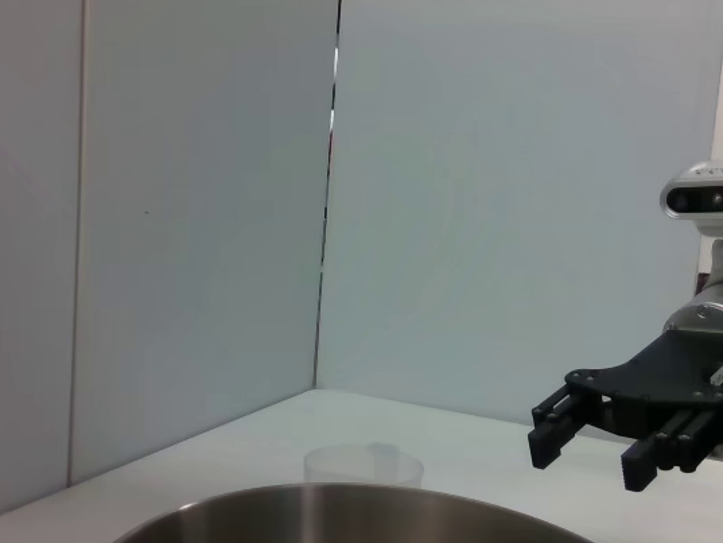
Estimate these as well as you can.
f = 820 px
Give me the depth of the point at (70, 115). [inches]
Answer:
22.1 in
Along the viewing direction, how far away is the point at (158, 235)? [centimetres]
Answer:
65.8 cm
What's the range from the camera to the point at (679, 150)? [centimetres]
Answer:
78.4 cm
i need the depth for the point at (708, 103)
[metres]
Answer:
0.777 m
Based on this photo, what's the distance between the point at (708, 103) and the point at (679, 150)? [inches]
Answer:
1.9 in
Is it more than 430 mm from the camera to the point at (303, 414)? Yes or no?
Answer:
Yes
